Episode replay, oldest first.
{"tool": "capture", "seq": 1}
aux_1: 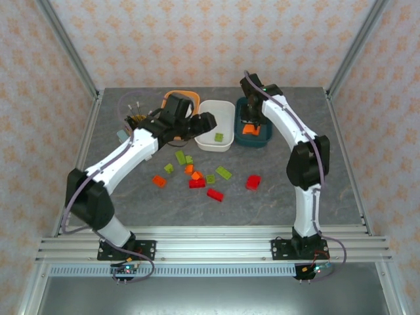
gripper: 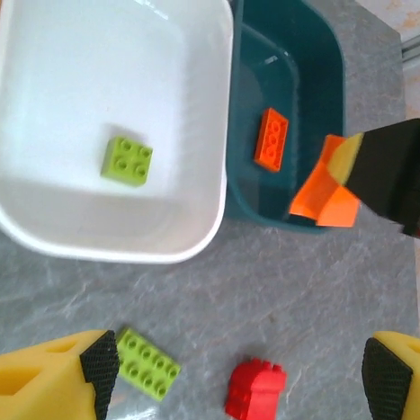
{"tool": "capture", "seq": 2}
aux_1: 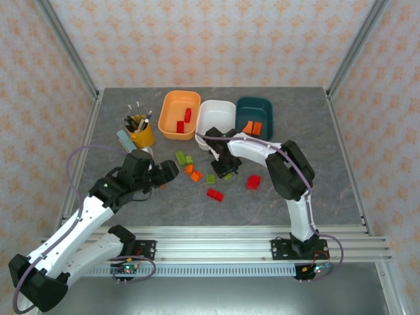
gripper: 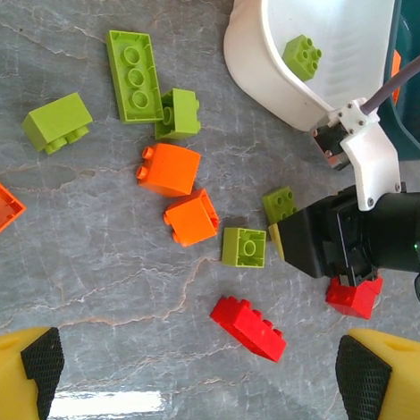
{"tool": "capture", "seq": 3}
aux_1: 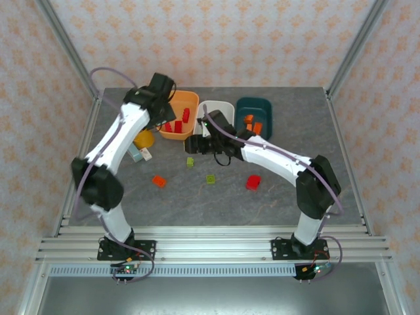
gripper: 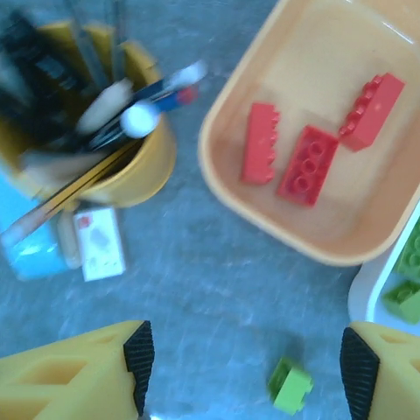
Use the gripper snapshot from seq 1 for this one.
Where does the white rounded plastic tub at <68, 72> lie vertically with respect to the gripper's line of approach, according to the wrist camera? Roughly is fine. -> 5 cm up
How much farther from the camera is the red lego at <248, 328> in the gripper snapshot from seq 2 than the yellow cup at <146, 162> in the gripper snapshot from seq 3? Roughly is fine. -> 8 cm
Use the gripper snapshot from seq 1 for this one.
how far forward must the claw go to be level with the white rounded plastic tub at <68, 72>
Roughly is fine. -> 23 cm
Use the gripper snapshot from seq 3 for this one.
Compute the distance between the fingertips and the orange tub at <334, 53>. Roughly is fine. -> 30 cm
